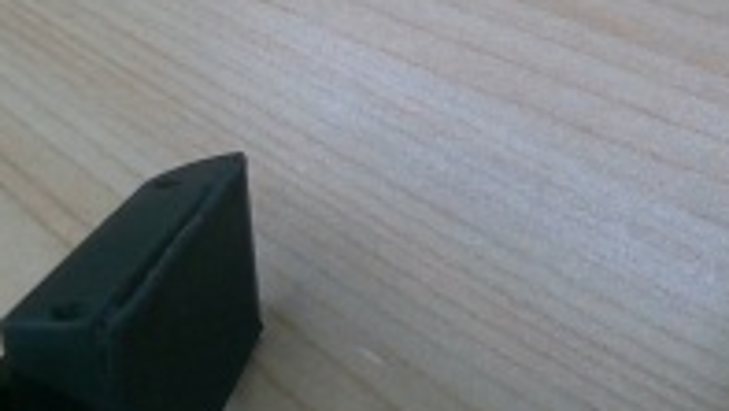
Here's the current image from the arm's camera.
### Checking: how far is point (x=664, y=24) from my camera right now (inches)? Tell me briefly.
Looks like 4.7 inches.

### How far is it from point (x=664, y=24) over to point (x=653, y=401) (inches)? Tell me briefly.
I'd say 2.3 inches.

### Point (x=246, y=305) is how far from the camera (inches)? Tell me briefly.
Around 3.7 inches.

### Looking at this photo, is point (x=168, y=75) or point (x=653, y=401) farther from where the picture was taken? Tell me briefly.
The more distant is point (x=168, y=75).

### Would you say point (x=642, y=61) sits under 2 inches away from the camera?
nope

